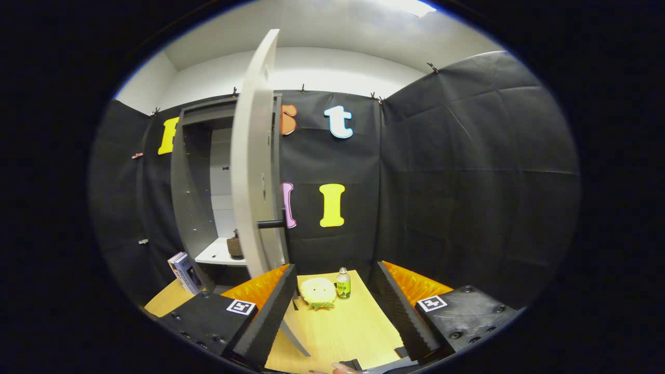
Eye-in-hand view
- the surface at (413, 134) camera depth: 78.0 centimeters.
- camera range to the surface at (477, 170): 48.3 centimeters.
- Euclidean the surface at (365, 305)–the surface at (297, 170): 90.5 centimeters.
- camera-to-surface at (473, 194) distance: 51.0 centimeters.
